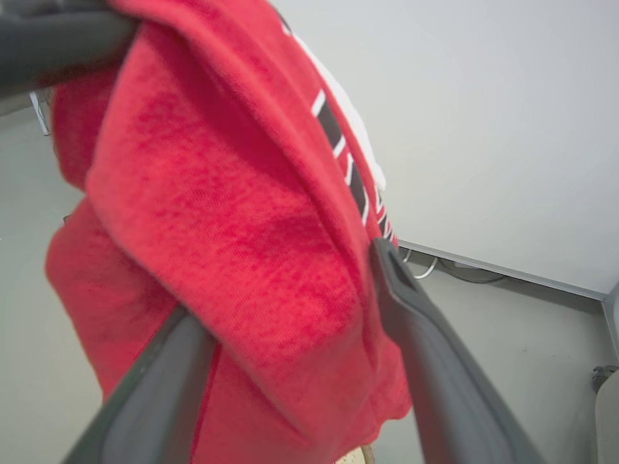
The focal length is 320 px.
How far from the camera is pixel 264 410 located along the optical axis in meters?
0.093

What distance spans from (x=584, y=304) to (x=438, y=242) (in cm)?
34.1

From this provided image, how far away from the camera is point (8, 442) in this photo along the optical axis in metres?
0.510

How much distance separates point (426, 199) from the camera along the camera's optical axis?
64.1 cm

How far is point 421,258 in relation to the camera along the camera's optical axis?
789 millimetres

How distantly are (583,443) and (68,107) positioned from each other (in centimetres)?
72.0

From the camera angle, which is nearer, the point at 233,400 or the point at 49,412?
the point at 233,400

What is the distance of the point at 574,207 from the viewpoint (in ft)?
1.705

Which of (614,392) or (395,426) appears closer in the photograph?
(614,392)

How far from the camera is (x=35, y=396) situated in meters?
0.572

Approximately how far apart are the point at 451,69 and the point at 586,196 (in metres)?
0.307

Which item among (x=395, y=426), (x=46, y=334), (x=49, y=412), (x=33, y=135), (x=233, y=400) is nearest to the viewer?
(x=233, y=400)

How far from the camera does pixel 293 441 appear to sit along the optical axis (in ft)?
0.326

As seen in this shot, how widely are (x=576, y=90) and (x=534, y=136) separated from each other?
8.1cm

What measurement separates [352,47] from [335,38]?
1.35 inches

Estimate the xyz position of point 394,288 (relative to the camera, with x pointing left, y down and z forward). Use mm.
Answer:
(-21, 14, 79)

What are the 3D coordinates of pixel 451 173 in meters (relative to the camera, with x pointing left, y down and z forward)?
(-0.265, -0.111, 0.586)

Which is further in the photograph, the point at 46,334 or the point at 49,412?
the point at 46,334

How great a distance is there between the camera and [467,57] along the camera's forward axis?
0.469 metres

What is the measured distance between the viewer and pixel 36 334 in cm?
68.3

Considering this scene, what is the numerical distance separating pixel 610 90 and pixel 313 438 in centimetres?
58.3

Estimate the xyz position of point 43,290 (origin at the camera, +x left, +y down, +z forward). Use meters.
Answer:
(0.682, 0.150, 0.783)

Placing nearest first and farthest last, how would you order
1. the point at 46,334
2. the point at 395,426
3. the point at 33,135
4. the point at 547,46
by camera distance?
the point at 547,46 < the point at 395,426 < the point at 46,334 < the point at 33,135
